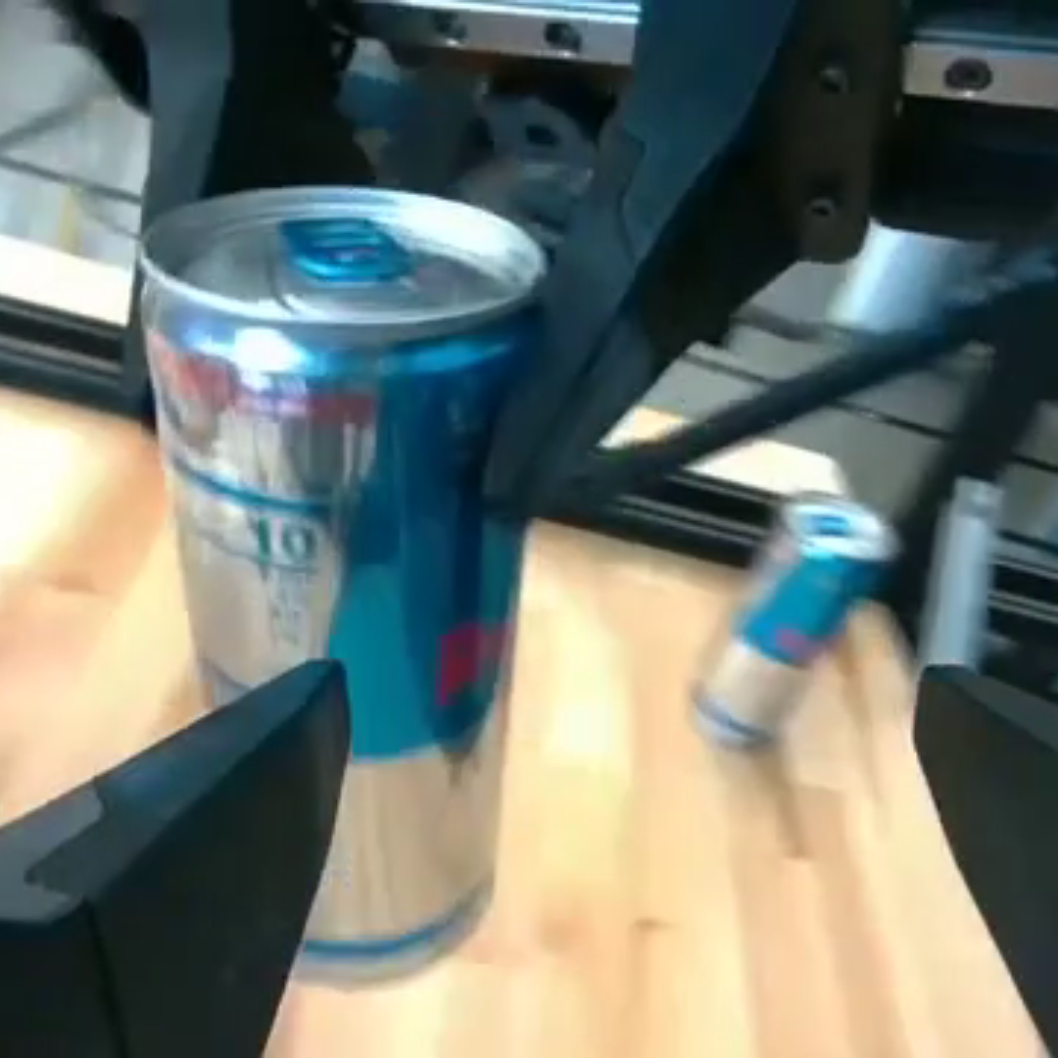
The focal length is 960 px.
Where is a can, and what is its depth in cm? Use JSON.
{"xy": [336, 295], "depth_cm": 11.0}
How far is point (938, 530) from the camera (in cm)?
60.6
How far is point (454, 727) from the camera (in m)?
0.142
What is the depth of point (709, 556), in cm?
63.2
